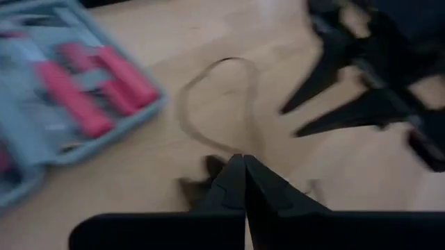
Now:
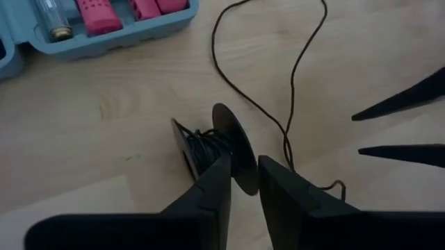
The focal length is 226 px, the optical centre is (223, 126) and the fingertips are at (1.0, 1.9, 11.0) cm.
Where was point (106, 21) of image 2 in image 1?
[102, 125]
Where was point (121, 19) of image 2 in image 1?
[112, 120]
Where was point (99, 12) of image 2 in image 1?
[96, 120]
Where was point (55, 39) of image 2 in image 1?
[68, 151]
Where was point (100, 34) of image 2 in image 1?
[100, 136]
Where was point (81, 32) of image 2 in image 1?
[85, 139]
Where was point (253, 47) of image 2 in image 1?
[213, 109]
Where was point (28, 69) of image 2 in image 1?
[46, 183]
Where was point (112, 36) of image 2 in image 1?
[111, 134]
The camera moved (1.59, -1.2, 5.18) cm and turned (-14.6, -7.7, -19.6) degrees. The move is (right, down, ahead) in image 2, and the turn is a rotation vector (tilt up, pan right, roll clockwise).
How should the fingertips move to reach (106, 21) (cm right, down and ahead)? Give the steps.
Match in image 1: (102, 125)
Lens distortion: small
Corrected for the turn = (102, 125) rotated by (14.6, 7.7, 19.6) degrees = (150, 33)
Shift in x = 150 - 106 = 44 px
Pixels from centre = 150 - 223 = -73 px
Depth = (focal length * move right - pixels from centre * move ahead) / shift = (226 * 1.59 - (-73) * 5.18) / 44 = (359.34 - (-378.14)) / 44 = 737.48 / 44 = 16.8 cm
Right of the camera ≈ -8.8 cm
Down from the camera ≈ -8.0 cm
From the fingertips = (right, down, depth) - fingertips = (-8.8, -8.0, 16.8) - (1.0, 1.9, 11.0) = (-9.8, -9.9, 5.8) cm
Between the fingers? no
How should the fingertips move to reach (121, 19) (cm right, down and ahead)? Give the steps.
Match in image 1: (112, 120)
Lens distortion: small
Corrected for the turn = (112, 120) rotated by (14.6, 7.7, 19.6) degrees = (160, 31)
Shift in x = 160 - 121 = 39 px
Pixels from centre = 160 - 223 = -63 px
Depth = (focal length * move right - pixels from centre * move ahead) / shift = (226 * 1.59 - (-63) * 5.18) / 39 = (359.34 - (-326.34)) / 39 = 685.68 / 39 = 17.6 cm
Right of the camera ≈ -8.1 cm
Down from the camera ≈ -8.5 cm
From the fingertips = (right, down, depth) - fingertips = (-8.1, -8.5, 17.6) - (1.0, 1.9, 11.0) = (-9.1, -10.4, 6.6) cm
Between the fingers? no
